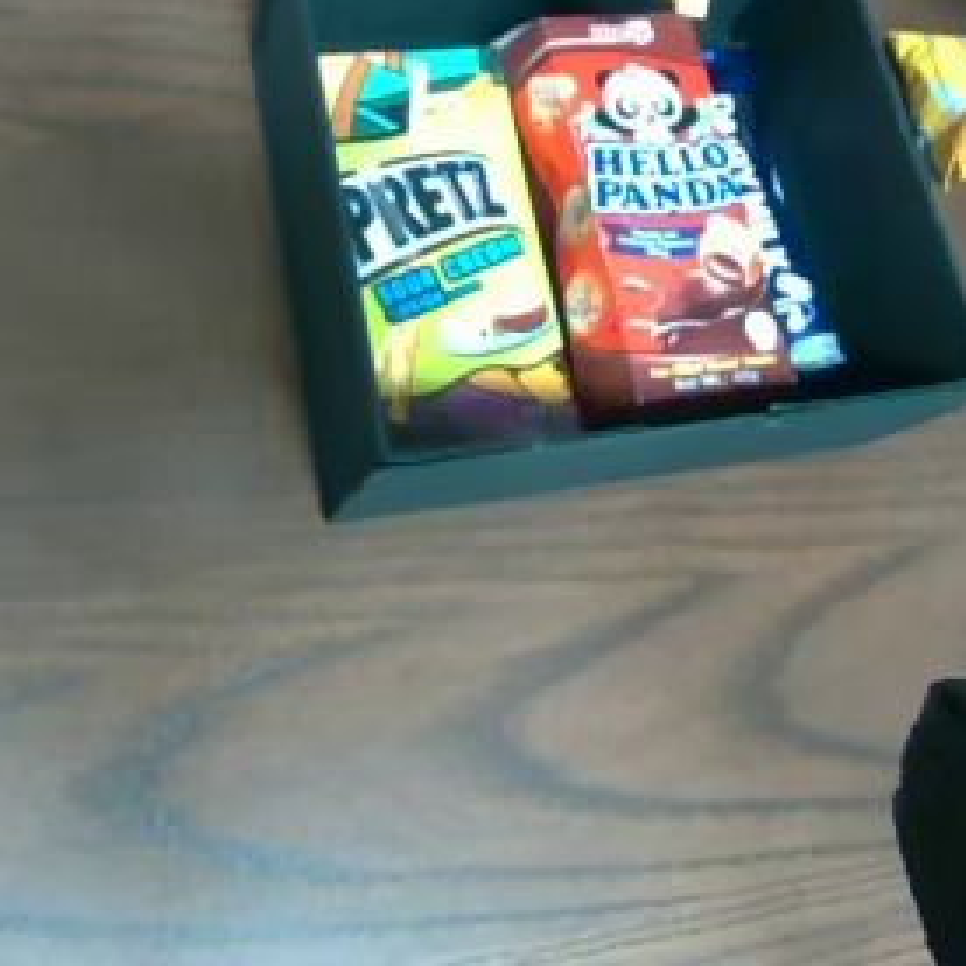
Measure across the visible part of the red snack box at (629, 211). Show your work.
Actual size: about 7.6 cm
Edges: (543, 231), (762, 181)
Apparent size = sqrt((762 - 543)^2 + (231 - 181)^2) = 225 px
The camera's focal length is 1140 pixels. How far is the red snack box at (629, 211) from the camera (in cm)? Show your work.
Distance = focal length * actual size / apparent size = 1140 * 7.6 / 225 = 38.5 cm
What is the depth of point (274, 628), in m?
0.36
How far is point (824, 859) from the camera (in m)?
0.36
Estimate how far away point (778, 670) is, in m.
0.38
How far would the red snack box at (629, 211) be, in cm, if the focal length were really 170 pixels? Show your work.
Distance = focal length * actual size / apparent size = 170 * 7.6 / 225 = 5.7 cm
